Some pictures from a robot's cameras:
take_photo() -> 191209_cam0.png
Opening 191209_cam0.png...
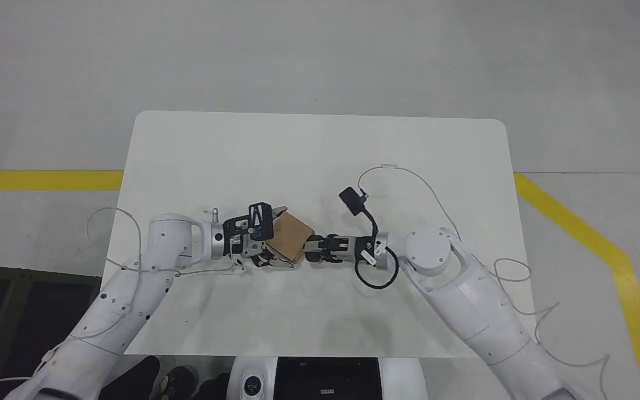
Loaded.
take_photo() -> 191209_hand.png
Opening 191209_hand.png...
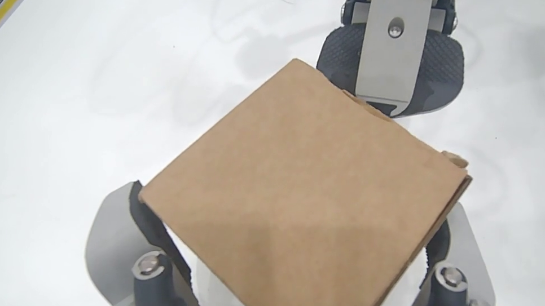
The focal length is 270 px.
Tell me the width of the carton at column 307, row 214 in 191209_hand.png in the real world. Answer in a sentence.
It measures about 3.3 inches.

